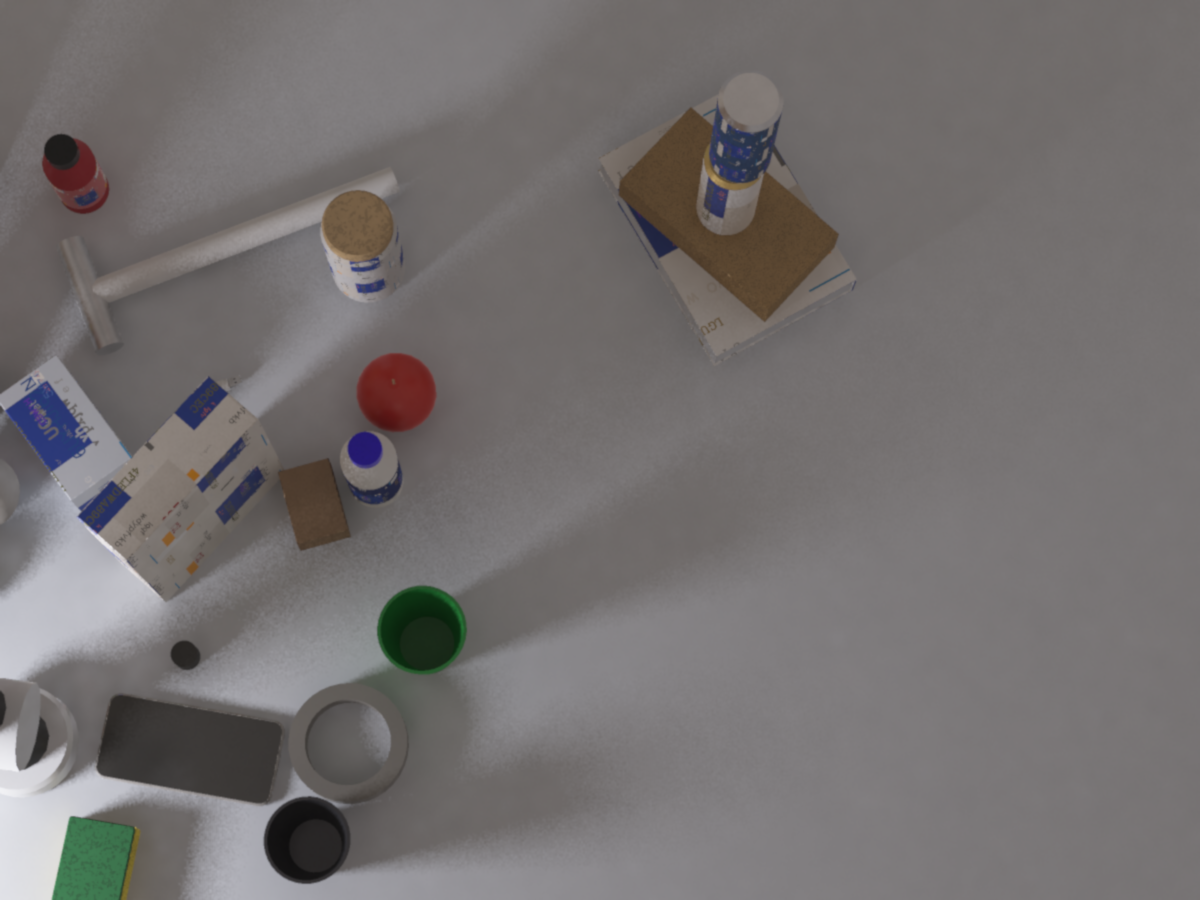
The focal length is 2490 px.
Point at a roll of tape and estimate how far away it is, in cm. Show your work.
Pixel: (319, 708)
Opposite edges: (306, 701), (390, 785)
Apparent span = sqrt((390 - 306)**2 + (785 - 701)**2) = 119 px
Real span ~ 10.6 cm
Depth = focal length * real span / apparent span = 2490 * 10.6 / 119 = 221.8 cm
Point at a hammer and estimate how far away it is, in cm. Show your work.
Pixel: (190, 256)
Opposite edges: (76, 300), (395, 180)
Apparent span = sqrt((395 - 76)**2 + (300 - 180)**2) = 341 px
Real span ~ 31.4 cm
Depth = focal length * real span / apparent span = 2490 * 31.4 / 341 = 229.3 cm
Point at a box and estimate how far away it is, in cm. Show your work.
Pixel: (184, 489)
Opposite edges: (120, 560), (254, 416)
Apparent span = sqrt((254 - 120)**2 + (560 - 416)**2) = 197 px
Real span ~ 16.2 cm
Depth = focal length * real span / apparent span = 2490 * 16.2 / 197 = 204.8 cm
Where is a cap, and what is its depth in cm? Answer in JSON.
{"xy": [185, 655], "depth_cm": 222.2}
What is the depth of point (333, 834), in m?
2.205
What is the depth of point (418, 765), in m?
2.224
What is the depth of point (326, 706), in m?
2.216
